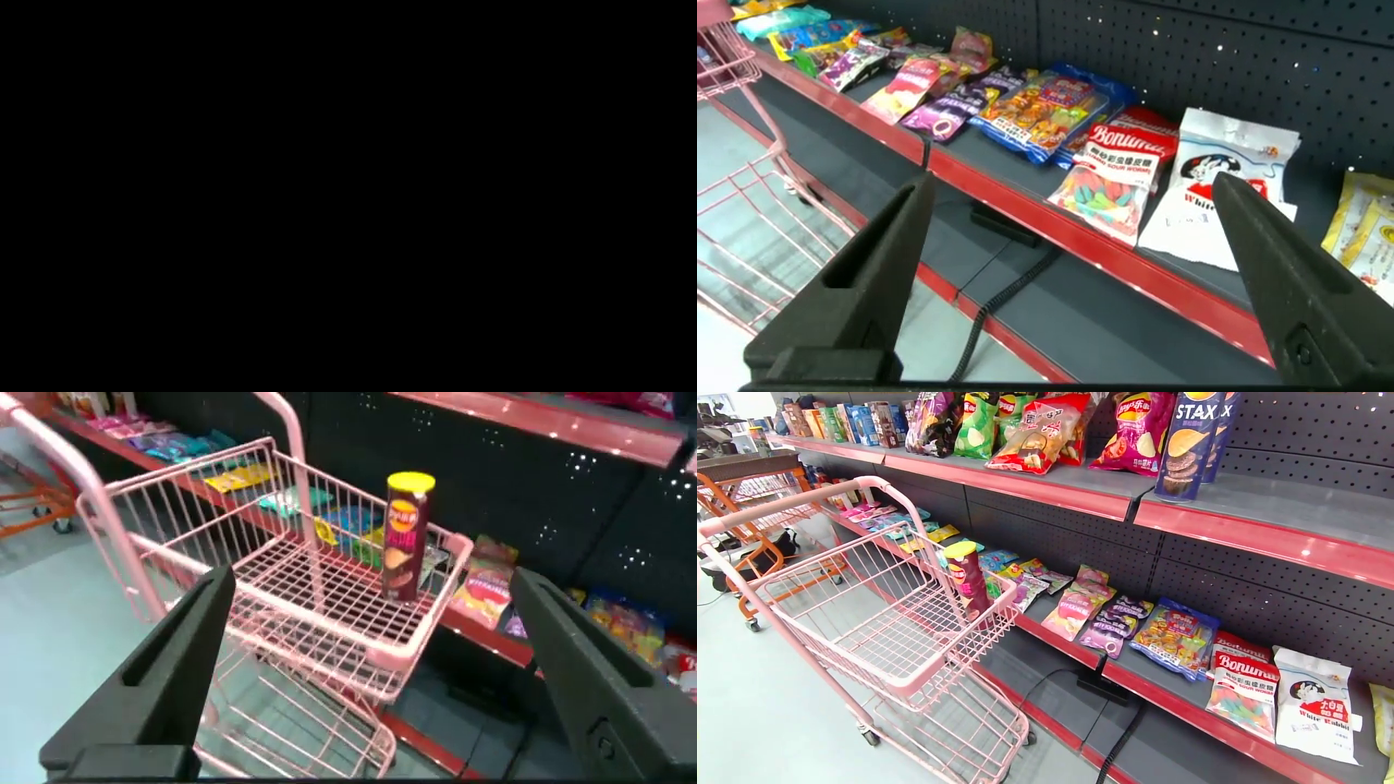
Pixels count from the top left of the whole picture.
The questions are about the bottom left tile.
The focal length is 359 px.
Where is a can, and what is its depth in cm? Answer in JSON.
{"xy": [405, 534], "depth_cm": 54.3}
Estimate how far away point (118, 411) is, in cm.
149.6
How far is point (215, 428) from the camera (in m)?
1.337
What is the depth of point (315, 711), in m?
1.081
